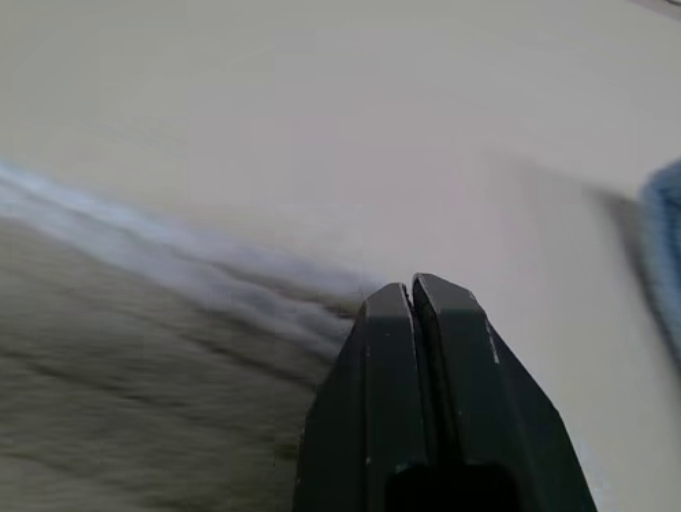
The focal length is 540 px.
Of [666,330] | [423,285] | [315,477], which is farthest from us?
[666,330]

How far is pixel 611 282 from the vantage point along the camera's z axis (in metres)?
0.145

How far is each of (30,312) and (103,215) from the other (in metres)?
0.024

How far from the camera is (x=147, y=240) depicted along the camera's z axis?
0.344 ft

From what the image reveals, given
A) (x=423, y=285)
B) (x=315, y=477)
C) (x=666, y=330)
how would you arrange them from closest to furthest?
(x=315, y=477), (x=423, y=285), (x=666, y=330)

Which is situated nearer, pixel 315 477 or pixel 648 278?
pixel 315 477

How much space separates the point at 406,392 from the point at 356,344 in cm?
1.3

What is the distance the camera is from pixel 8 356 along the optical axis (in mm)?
84

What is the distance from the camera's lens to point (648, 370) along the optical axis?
0.126 m

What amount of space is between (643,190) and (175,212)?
0.139m

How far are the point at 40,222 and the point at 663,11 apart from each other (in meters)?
0.471

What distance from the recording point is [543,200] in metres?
0.163

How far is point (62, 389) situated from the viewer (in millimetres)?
83

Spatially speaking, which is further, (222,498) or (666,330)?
(666,330)

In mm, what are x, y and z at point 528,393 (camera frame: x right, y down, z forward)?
(23, 17, 65)

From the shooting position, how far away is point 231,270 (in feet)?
0.346

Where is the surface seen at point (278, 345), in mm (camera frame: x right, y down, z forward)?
(-11, 16, 98)

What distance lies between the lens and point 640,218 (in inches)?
6.78

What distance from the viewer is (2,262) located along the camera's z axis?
94 millimetres

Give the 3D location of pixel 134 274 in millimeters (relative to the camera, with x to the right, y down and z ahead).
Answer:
(-37, 3, 99)

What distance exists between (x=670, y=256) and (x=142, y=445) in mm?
141
